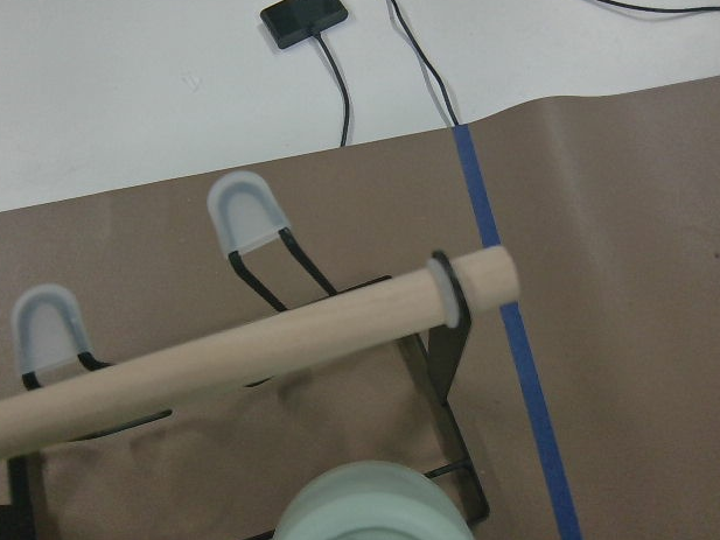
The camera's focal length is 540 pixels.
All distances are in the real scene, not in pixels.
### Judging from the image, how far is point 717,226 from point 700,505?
about 0.151 meters

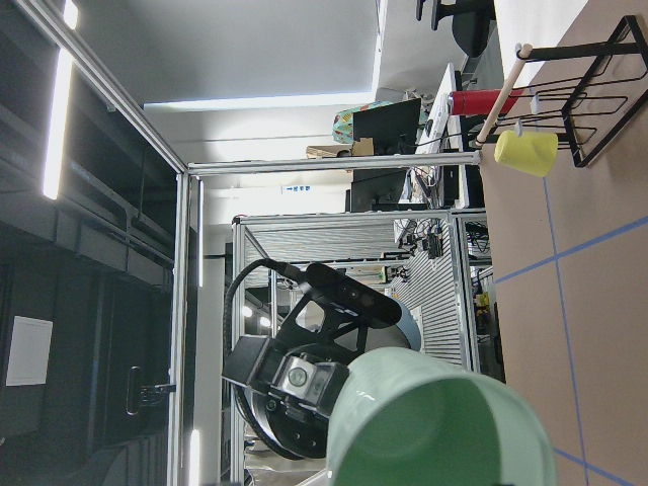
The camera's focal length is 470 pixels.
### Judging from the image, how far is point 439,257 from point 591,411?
about 1.366 meters

